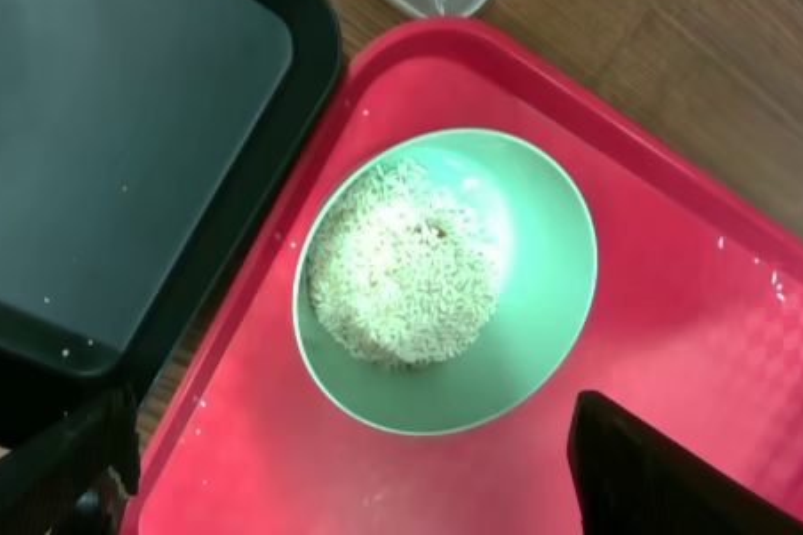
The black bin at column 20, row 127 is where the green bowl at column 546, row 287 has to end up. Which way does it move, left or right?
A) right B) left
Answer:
B
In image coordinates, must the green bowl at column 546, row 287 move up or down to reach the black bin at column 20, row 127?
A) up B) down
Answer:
A
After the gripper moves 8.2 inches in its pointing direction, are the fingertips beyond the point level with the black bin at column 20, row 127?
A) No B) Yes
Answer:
B
